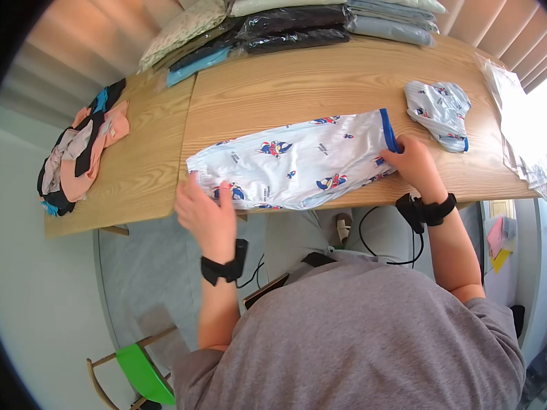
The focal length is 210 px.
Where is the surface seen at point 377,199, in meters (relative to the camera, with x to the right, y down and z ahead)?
(0.183, -0.011, 0.340)

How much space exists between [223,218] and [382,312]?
0.250 meters

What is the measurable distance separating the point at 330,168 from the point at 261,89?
236 mm

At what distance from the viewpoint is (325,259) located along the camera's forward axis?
16.84 inches

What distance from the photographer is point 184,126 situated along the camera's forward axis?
17.52 inches

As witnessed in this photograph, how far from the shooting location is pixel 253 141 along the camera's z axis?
1.264 ft

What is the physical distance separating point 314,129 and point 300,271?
1.002 feet

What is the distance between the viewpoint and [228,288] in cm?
31.4

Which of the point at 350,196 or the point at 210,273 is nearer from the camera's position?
the point at 210,273

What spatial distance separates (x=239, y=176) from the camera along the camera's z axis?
1.243 ft

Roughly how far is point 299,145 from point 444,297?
0.329 m

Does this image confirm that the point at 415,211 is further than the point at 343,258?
No

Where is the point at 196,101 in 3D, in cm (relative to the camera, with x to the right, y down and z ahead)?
(-19.2, -25.1, 44.4)

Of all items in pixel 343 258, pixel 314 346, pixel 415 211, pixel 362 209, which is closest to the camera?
pixel 314 346

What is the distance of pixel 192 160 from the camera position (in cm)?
36.9

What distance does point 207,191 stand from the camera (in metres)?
0.359

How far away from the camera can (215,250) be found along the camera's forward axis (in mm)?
308

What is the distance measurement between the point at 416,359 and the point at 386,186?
29.1 cm

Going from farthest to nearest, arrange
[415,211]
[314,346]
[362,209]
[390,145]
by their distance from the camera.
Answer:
[362,209] → [390,145] → [415,211] → [314,346]

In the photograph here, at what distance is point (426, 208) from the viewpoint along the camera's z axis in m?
0.260

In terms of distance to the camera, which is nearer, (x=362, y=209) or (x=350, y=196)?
(x=350, y=196)

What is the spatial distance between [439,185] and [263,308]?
29.3 centimetres

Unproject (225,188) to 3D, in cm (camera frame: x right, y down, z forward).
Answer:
(-7.9, -2.8, 34.2)
